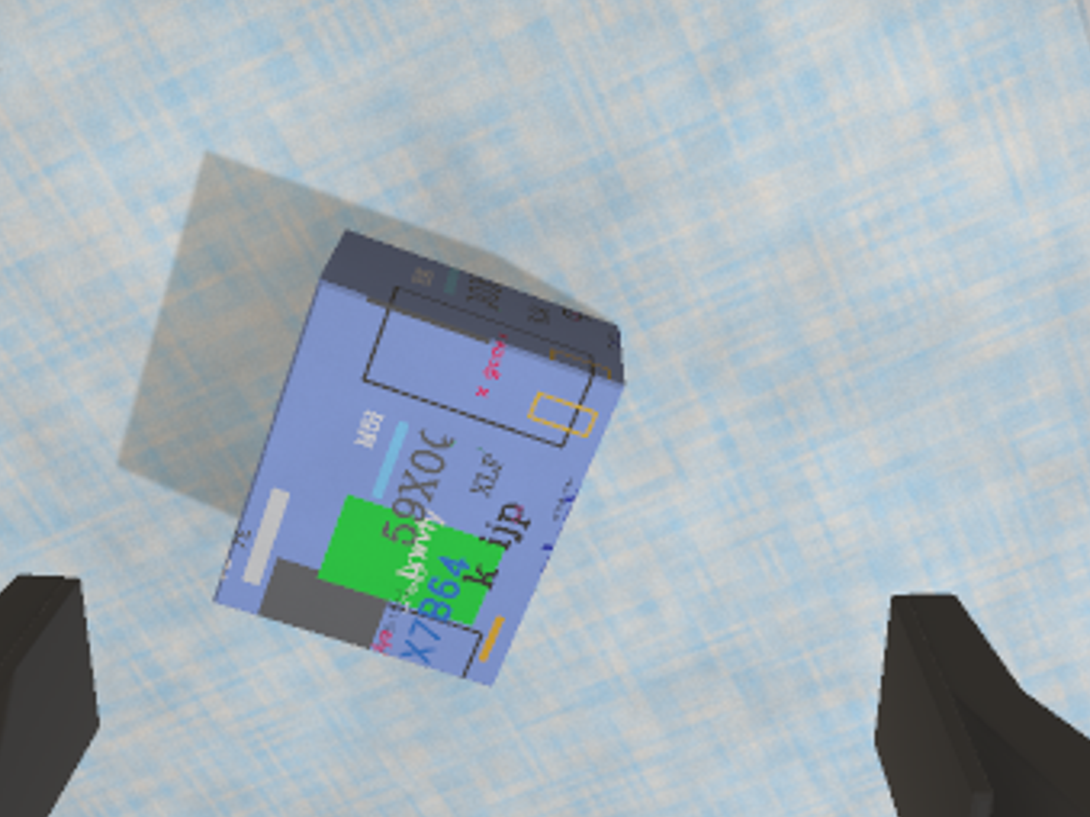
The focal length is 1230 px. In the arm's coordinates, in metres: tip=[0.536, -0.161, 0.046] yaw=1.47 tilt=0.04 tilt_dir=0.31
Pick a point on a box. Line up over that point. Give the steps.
Box: pixel (422, 458)
Going straight down, the gripper lands at: (523, 282)
Error right in the picture ≈ -0.019 m
Error up in the picture ≈ -0.025 m
Picture right, in the arm's axes = (cos(yaw), sin(yaw)) = (cos(1.47), sin(1.47)) = (0.101, 0.995)
Picture up, in the arm's axes = (-sin(yaw), cos(yaw)) = (-0.995, 0.101)
Move = error right × picture right + error up × picture up = -0.019 × (0.101, 0.995) + (-0.025) × (-0.995, 0.101) = (0.023, -0.021) m
Target = tip + move = (0.536, -0.161) + (0.023, -0.021) = (0.559, -0.182) m
Distance to move = √(0.023² + (-0.021)²) = 0.031 m
Lined up before moving (within 0.02 m)? 0.031 ≥ 0.02, so no
